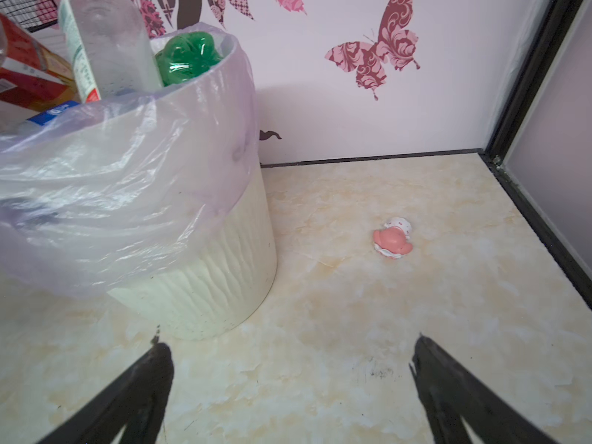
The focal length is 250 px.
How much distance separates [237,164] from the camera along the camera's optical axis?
8.68 inches

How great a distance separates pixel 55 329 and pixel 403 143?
2.489 feet

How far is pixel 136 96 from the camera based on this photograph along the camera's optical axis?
14.6 cm

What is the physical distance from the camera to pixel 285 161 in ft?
2.160

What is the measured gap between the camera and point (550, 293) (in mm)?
339

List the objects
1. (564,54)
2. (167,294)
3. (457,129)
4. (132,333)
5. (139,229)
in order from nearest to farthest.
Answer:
(139,229), (167,294), (132,333), (564,54), (457,129)

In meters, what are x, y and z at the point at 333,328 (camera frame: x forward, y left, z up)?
(0.347, -0.052, -0.136)

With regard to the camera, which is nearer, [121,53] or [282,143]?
[121,53]

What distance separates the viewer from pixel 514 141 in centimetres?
54.8

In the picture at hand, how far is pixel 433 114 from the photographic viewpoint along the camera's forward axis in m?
0.551

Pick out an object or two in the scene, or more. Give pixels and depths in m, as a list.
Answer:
- bin (216, 288): 0.285 m
- bottles (108, 46): 0.207 m
- toy (393, 238): 0.393 m

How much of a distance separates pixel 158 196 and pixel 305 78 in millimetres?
460

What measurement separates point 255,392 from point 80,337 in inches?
11.78

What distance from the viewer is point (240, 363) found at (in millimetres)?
335

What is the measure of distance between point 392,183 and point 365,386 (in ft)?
1.174

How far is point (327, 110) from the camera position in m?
0.564

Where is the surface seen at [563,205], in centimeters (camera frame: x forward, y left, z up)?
(43.8, -46.8, 2.7)

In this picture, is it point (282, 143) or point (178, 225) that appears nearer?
point (178, 225)
